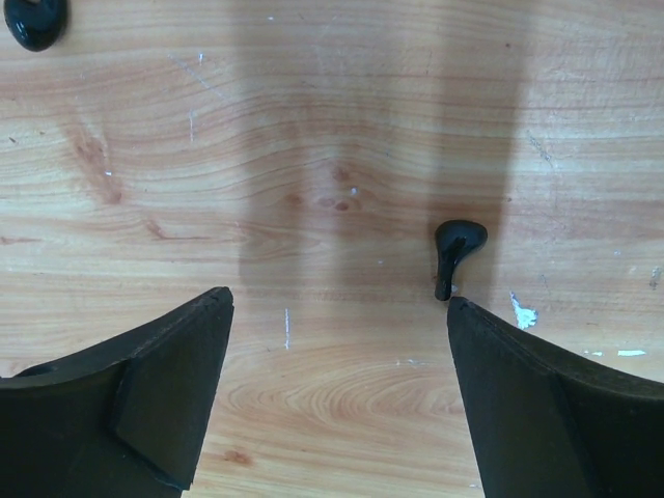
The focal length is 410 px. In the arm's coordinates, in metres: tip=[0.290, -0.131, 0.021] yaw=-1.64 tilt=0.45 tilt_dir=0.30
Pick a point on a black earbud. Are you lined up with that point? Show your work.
Black earbud: pixel (35, 21)
Spot straight below the gripper: (341, 289)
Error right in the image ~ -0.093 m
Error up in the image ~ 0.090 m
Image right, in the arm's axes = (cos(yaw), sin(yaw)) = (cos(-1.64), sin(-1.64)) = (-0.069, -0.998)
Image up, in the arm's axes = (-sin(yaw), cos(yaw)) = (0.998, -0.069)
Move = error right * image right + error up * image up = -0.093 * (-0.069, -0.998) + 0.090 * (0.998, -0.069) = (0.096, 0.087) m
Target = tip + move = (0.290, -0.131) + (0.096, 0.087) = (0.386, -0.044) m
Length of the move = sqrt(0.096**2 + 0.087**2) = 0.130 m
Lined up (within 0.02 m)? 0.130 >= 0.02, so no
